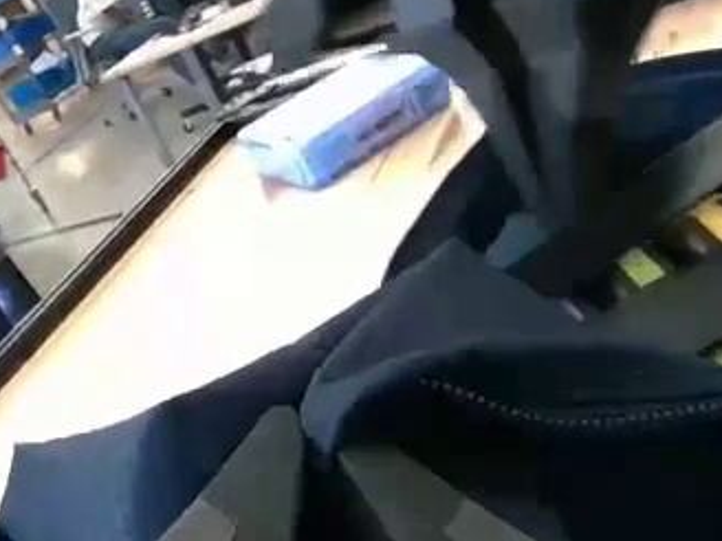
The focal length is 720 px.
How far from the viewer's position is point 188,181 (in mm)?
754

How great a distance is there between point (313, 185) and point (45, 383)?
264 millimetres

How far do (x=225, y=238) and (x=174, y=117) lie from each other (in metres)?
3.48

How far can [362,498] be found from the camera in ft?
0.25

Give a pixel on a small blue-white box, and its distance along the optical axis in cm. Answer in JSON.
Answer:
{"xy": [348, 119], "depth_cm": 58.8}

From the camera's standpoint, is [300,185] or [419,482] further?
[300,185]

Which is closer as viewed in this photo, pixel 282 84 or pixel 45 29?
pixel 282 84

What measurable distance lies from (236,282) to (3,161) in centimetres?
398.8

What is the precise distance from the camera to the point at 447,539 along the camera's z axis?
0.07m

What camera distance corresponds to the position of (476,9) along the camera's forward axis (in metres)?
0.22

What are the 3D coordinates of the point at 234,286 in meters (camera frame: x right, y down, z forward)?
(-0.092, 0.012, 0.506)

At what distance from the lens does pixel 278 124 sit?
2.067 feet

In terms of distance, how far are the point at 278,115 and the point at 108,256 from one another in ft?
0.67

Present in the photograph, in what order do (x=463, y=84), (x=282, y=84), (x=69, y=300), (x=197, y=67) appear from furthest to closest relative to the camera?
(x=197, y=67) → (x=282, y=84) → (x=69, y=300) → (x=463, y=84)

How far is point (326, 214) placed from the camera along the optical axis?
21.63 inches

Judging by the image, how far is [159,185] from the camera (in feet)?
2.38

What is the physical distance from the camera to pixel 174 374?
0.44m

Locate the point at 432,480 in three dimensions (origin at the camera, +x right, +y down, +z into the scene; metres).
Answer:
(0.008, 0.024, 0.081)
